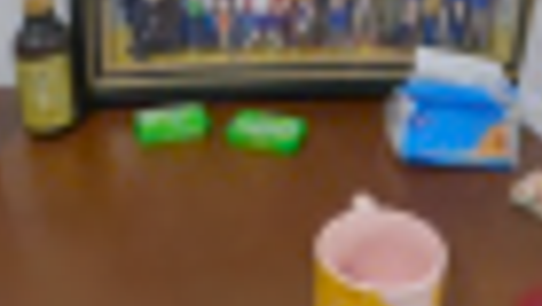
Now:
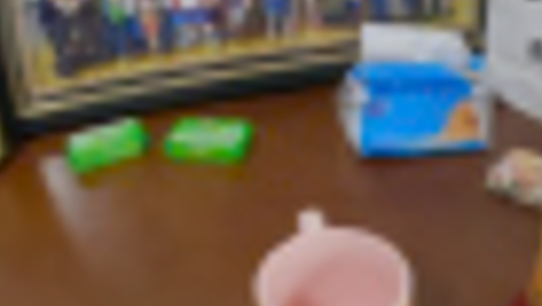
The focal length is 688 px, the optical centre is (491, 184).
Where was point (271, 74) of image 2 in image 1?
[326, 81]
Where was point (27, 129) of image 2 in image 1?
[97, 99]
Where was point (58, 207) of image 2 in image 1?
[120, 174]
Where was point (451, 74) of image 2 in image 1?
[489, 98]
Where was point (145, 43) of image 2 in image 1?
[216, 38]
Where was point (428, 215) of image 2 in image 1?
[456, 218]
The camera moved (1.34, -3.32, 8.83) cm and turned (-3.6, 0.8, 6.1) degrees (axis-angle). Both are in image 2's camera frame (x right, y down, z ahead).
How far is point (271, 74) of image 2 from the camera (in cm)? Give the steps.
Match in image 1: (326, 81)
Lens distortion: too large to triangulate
Depth ≈ 74.4 cm
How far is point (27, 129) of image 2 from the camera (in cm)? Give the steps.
Match in image 1: (97, 99)
Lens distortion: too large to triangulate
Depth ≈ 63.6 cm
